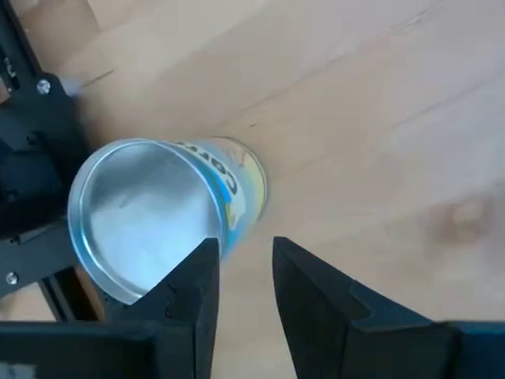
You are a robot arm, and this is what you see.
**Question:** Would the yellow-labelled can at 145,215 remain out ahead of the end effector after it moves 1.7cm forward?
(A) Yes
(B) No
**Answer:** A

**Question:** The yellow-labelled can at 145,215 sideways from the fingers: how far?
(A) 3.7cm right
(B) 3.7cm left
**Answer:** B

